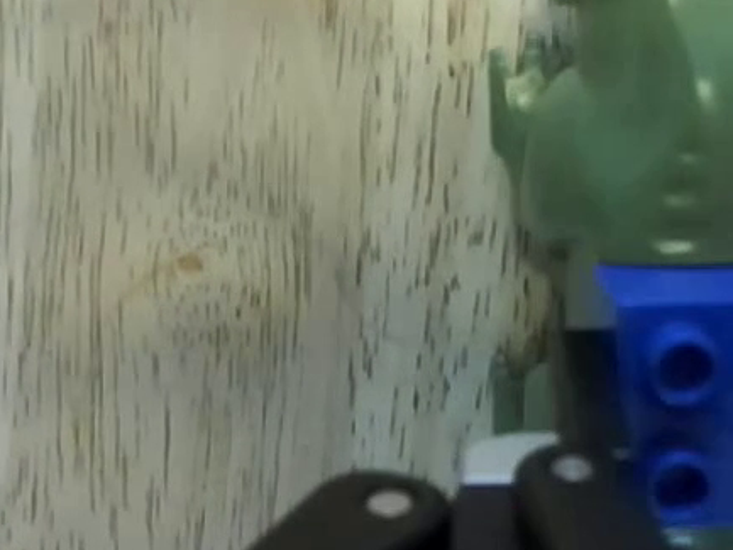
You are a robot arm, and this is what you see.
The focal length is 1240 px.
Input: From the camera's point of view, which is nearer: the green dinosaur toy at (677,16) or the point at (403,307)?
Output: The green dinosaur toy at (677,16)
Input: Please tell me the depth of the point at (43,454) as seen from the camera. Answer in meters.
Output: Approximately 0.232 meters
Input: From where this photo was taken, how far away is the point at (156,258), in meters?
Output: Approximately 0.222 meters
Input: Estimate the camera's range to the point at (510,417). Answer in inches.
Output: Approximately 9.1 inches
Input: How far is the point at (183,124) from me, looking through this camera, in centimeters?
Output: Approximately 21.6 centimeters
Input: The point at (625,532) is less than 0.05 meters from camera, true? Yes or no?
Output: No
